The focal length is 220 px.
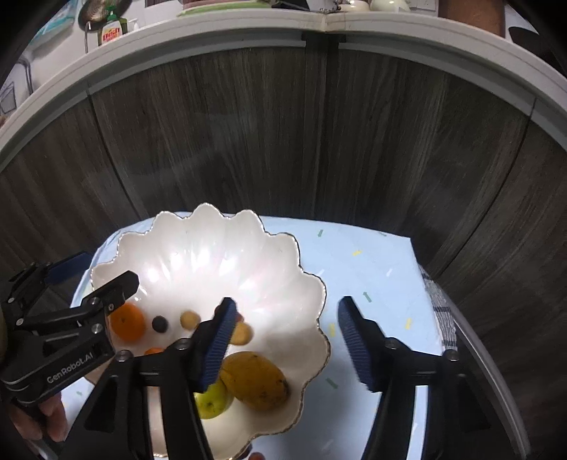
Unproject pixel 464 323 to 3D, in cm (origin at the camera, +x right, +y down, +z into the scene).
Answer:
(30.1, 13.7, 26.0)

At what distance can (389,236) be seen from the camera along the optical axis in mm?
306

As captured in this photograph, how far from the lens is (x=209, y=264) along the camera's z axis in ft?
0.872

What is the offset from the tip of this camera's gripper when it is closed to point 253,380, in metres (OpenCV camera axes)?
(-0.028, 0.073, 0.020)

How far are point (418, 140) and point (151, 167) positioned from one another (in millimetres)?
444

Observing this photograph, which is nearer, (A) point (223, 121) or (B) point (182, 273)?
(B) point (182, 273)

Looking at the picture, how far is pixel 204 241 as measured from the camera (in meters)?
0.263

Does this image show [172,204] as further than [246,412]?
Yes

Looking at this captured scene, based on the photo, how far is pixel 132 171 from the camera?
310mm

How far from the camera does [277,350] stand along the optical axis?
0.198 meters

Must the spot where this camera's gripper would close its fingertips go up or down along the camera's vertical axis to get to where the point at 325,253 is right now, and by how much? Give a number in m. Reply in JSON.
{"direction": "up", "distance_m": 0.023}

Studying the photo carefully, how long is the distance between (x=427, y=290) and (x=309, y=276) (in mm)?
176

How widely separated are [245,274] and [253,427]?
17.3cm

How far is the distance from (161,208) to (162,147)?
0.434 ft

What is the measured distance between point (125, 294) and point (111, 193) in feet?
1.046

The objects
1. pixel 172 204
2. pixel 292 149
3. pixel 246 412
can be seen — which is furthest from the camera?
pixel 292 149

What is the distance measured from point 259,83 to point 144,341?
43.8cm

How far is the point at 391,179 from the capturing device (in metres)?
0.330

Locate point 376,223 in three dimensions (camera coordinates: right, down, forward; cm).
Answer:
(17.7, -4.0, 40.9)

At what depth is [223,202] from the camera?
0.470 meters

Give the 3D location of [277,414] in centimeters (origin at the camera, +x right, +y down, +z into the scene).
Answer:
(-0.8, 13.6, 13.4)

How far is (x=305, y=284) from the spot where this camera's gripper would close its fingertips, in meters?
0.078

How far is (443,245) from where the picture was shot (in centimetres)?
27.3

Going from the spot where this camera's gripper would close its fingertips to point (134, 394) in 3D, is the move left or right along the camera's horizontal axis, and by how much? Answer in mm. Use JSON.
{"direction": "left", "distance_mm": 53}

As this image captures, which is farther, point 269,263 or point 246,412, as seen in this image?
point 269,263

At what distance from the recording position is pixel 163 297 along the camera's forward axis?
24.4cm

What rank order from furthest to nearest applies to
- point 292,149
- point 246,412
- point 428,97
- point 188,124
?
point 292,149
point 188,124
point 428,97
point 246,412
